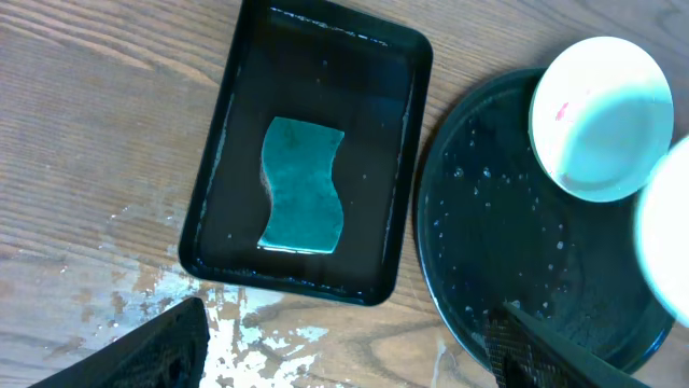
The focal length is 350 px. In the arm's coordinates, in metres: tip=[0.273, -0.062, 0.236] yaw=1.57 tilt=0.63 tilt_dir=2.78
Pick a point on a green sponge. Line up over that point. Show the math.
Green sponge: pixel (301, 184)
Going straight down, the gripper lands at: (282, 262)
Error right in the picture: about 0.014 m
Error up in the picture: about 0.070 m
Picture right, in the arm's axes = (cos(yaw), sin(yaw)) = (cos(1.57), sin(1.57)) = (0.001, 1.000)
Picture up, in the arm's axes = (-sin(yaw), cos(yaw)) = (-1.000, 0.001)
Move = error right * picture right + error up * picture up = 0.014 * (0.001, 1.000) + 0.070 * (-1.000, 0.001) = (-0.070, 0.014) m
New position = tip + move = (0.273, -0.062) + (-0.070, 0.014) = (0.203, -0.048) m
Length of the move = sqrt((-0.070)^2 + 0.014^2) = 0.071 m
Lined up before moving (within 0.02 m)? 0.071 >= 0.02, so no
